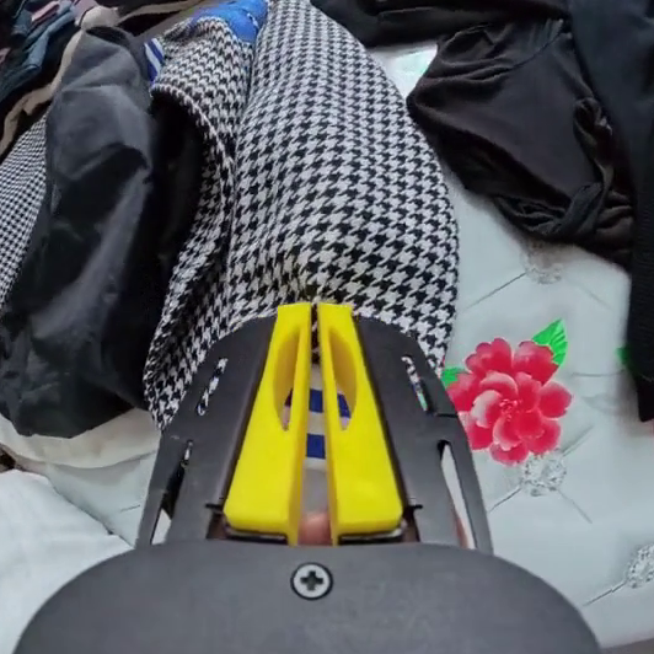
Q: The spot at pixel (507,205) nearer to the lens than the spot at pixel (277,588)?
A: no
Q: The spot at pixel (512,349) nearer to the lens than the spot at pixel (225,499)?
A: no
Q: The spot at pixel (521,262) nearer to the lens than the spot at pixel (200,498)?
A: no
Q: Range to the spot at pixel (568,274)? Use centimeters. Reply in plain English.
A: Maybe 21.0 centimetres.
Q: Distance from the spot at pixel (225,499) to the spot at pixel (521,262)? Use centimeters. Reply in plain English.
A: It's about 23.7 centimetres.
Q: How far is it from the spot at pixel (512,349) over to the spot at pixel (507,205)? Use centimeters. Reply in plain English.
A: I get 10.3 centimetres.
Q: Roughly how far is the spot at pixel (568,274) from the spot at pixel (277,588) in the actual scene? Use centimeters. Reply in plain English.
A: Just about 25.5 centimetres.
